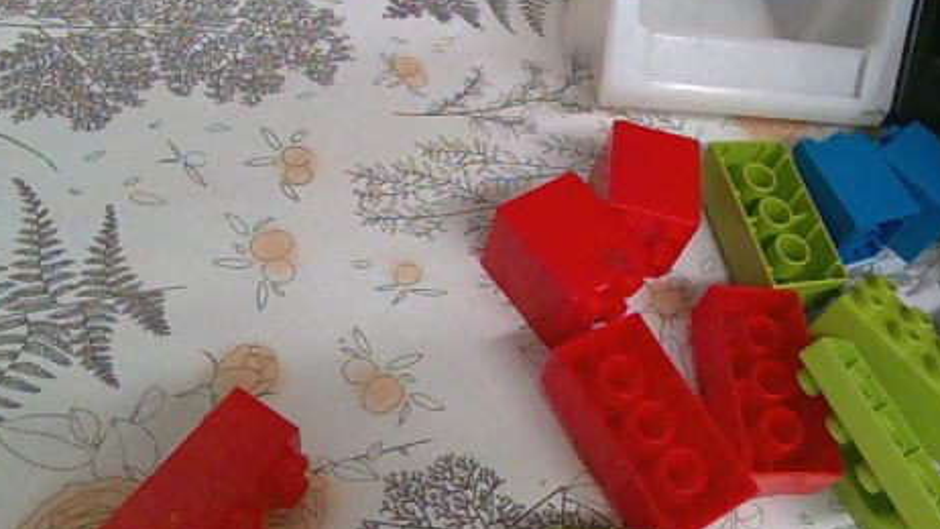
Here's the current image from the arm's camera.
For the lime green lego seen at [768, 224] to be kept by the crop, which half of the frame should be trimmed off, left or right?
left
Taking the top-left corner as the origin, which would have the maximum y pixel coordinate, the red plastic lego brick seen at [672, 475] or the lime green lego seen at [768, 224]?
the red plastic lego brick
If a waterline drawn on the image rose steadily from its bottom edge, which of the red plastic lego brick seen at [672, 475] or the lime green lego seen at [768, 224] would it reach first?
the red plastic lego brick
